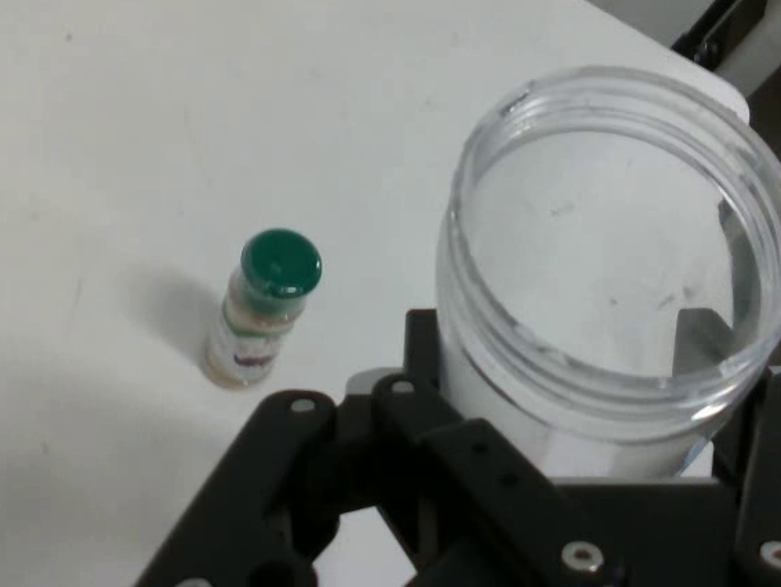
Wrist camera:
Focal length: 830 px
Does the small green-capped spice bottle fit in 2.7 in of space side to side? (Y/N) Y
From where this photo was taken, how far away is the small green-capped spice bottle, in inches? ~15 in
